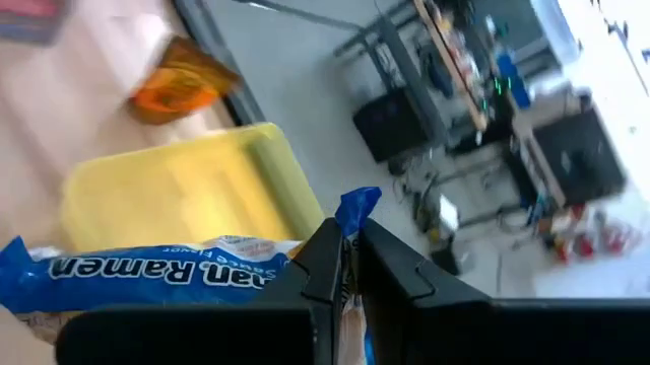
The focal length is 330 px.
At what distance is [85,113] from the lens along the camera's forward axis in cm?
32.2

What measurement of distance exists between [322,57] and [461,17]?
1.303 m

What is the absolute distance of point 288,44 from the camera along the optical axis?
2433 mm

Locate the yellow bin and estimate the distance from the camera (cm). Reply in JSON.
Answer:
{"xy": [184, 198], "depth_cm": 37.0}

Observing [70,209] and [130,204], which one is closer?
[70,209]

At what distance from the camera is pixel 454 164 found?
3.432 metres

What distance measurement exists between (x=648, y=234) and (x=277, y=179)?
518.4cm

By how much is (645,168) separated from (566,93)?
161.3 centimetres

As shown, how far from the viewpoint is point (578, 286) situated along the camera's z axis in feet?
14.395

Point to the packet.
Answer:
(153, 274)

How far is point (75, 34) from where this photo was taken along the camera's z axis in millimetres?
342

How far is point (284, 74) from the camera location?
7.394 ft

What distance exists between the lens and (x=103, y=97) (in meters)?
0.340

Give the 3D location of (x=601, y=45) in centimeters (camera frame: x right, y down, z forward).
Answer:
(257.1, -124.4, 301.9)

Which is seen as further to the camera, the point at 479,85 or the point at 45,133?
the point at 479,85

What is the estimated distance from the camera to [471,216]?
3.525m

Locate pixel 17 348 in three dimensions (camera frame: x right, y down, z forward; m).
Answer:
(-0.213, 0.118, 0.230)

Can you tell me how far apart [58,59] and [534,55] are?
3779 mm

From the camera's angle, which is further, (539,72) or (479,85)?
(539,72)
